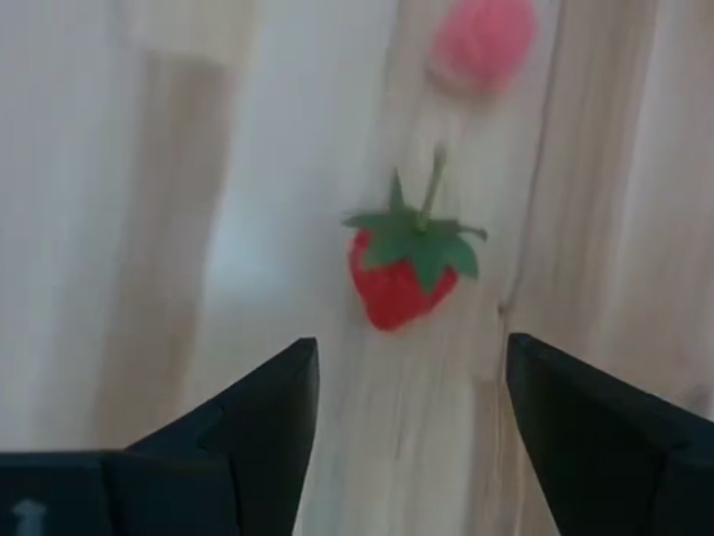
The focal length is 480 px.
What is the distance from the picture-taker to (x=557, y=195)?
0.512 ft

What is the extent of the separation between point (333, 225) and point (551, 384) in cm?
8.7

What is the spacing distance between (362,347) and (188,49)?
107 millimetres

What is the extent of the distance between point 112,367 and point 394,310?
89 mm

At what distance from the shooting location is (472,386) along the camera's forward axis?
0.155m

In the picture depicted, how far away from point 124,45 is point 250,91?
4.0 centimetres

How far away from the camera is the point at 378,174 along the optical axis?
153mm

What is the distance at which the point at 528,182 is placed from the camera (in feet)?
0.510

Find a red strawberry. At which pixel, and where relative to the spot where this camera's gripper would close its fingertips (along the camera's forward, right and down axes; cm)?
(400, 276), offset (3.4, 0.1, -1.8)

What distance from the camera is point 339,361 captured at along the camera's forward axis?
0.152 meters

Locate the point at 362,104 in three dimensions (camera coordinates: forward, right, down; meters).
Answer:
(0.152, 0.002, -0.051)

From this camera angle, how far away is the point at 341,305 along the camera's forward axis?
6.00 inches

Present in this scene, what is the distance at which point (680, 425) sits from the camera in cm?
6.3

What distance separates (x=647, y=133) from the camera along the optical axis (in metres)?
0.158

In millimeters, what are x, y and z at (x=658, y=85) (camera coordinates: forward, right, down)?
(158, 100, -61)
